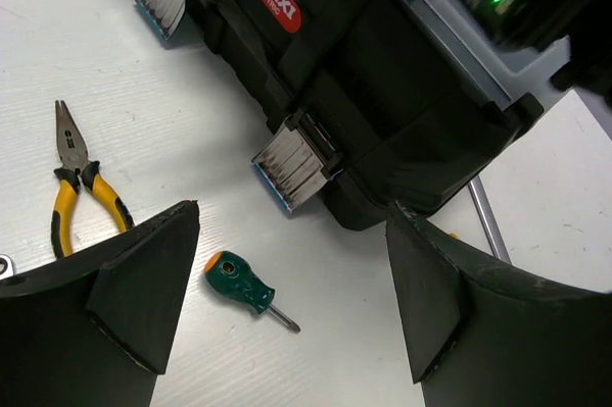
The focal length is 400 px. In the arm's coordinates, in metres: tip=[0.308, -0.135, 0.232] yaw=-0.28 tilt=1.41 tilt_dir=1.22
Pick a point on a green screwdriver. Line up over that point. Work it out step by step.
Green screwdriver: at (229, 274)
Spot straight below the gripper: (199, 308)
Error right in the picture ≈ 0.016 m
Error up in the picture ≈ 0.021 m
Picture right, in the arm's axes = (cos(yaw), sin(yaw)) = (cos(-0.28), sin(-0.28)) = (0.961, -0.276)
Picture up, in the arm's axes = (-sin(yaw), cos(yaw)) = (0.276, 0.961)
Move = error right × picture right + error up × picture up = 0.016 × (0.961, -0.276) + 0.021 × (0.276, 0.961) = (0.021, 0.016) m
Goal = tip + move = (0.308, -0.135) + (0.021, 0.016) = (0.329, -0.119) m
Length of the move = √(0.021² + 0.016²) = 0.026 m
Lined up before moving (within 0.02 m)? 0.026 ≥ 0.02, so no
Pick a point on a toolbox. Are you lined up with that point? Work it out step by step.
Toolbox: at (379, 80)
Spot straight below the gripper: (199, 308)
Error right in the picture ≈ 0.077 m
Error up in the picture ≈ 0.125 m
Picture right, in the arm's axes = (cos(yaw), sin(yaw)) = (cos(-0.28), sin(-0.28)) = (0.961, -0.276)
Picture up, in the arm's axes = (-sin(yaw), cos(yaw)) = (0.276, 0.961)
Move = error right × picture right + error up × picture up = 0.077 × (0.961, -0.276) + 0.125 × (0.276, 0.961) = (0.108, 0.099) m
Goal = tip + move = (0.308, -0.135) + (0.108, 0.099) = (0.416, -0.036) m
Length of the move = √(0.108² + 0.099²) = 0.147 m
Lined up (within 0.02 m)? 0.147 ≥ 0.02, so no
